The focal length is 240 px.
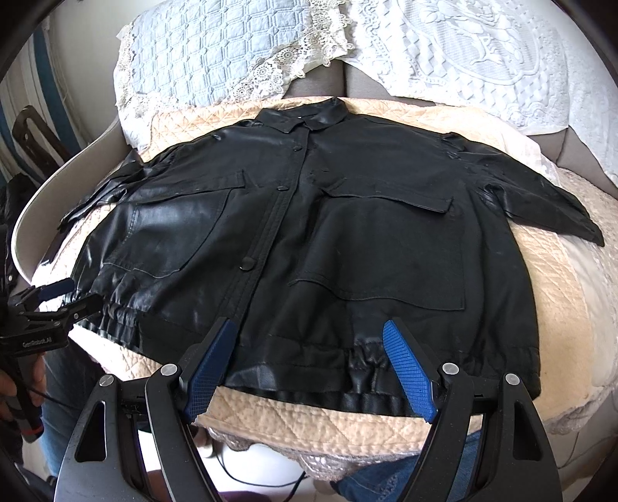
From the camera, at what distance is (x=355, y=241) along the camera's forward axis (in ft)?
0.73

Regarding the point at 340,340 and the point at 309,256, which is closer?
the point at 340,340

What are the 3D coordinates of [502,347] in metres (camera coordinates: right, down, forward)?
(0.148, 0.067, 0.126)

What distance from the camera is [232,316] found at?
0.19 metres

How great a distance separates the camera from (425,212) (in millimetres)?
234

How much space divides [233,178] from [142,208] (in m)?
0.15

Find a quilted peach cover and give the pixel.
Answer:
(556, 294)

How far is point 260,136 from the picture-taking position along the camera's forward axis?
1.351 ft

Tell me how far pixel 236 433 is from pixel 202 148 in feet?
1.56

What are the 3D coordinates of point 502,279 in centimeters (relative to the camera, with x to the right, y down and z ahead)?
(18.2, 1.9, 16.6)

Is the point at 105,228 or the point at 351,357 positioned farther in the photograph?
the point at 105,228

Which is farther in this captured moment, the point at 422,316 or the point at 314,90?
the point at 314,90

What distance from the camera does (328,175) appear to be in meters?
0.32

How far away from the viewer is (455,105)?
0.38 metres

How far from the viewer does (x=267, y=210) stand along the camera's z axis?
259 millimetres

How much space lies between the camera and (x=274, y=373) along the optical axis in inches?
5.68

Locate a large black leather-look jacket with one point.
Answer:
(348, 239)

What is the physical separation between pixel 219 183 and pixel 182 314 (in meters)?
0.22

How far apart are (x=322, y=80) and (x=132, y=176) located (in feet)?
1.54
